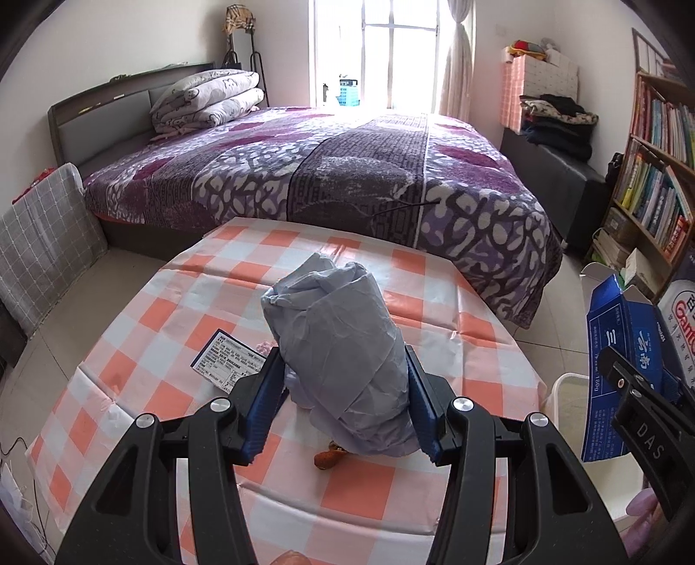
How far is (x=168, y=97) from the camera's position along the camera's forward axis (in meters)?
1.022

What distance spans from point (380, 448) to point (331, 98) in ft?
9.289

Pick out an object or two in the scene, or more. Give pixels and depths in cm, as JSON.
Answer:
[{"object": "blue label card", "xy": [228, 363], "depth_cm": 25.4}, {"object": "crumpled grey plastic bag", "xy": [343, 348], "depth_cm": 9.2}, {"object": "checkered table", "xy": [174, 304], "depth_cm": 34.6}]

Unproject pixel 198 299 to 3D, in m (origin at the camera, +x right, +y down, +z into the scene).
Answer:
(-0.210, 0.017, 0.351)

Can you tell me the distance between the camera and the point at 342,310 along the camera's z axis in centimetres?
9.4

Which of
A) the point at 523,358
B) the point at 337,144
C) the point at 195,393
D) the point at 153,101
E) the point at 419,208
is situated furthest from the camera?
the point at 153,101

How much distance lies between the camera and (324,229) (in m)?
0.485

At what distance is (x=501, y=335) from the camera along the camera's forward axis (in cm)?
32.2

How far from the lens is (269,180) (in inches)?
20.21

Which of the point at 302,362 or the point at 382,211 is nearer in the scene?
the point at 302,362

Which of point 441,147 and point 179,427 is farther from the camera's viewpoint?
point 441,147

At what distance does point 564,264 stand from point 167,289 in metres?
1.340

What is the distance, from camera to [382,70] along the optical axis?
1783 millimetres

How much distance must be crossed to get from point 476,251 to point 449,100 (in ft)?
6.558

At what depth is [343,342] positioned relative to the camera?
3.62 inches

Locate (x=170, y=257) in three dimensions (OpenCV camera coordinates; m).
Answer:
(-0.618, -0.107, 0.814)

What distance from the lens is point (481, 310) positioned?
0.365 metres

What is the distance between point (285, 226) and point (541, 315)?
30.79 inches
